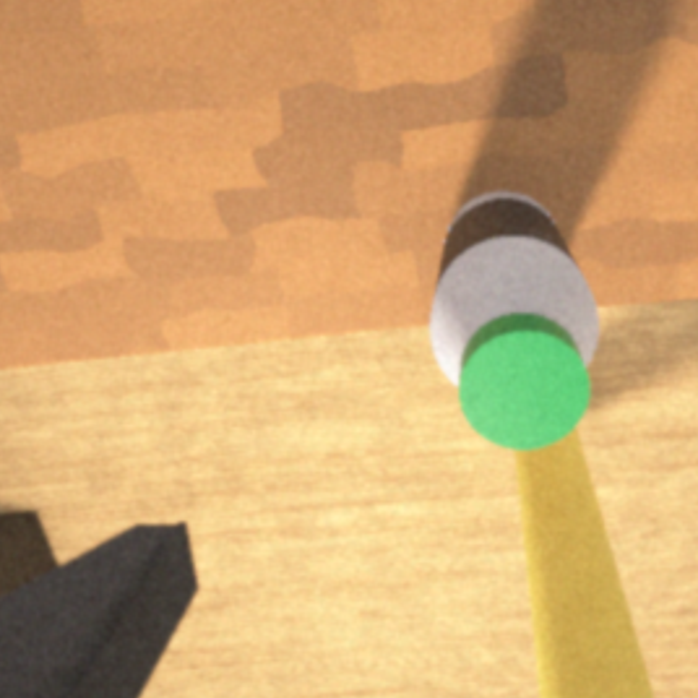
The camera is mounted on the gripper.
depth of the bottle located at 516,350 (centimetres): 14.8
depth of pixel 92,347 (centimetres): 32.3
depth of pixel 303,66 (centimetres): 26.2
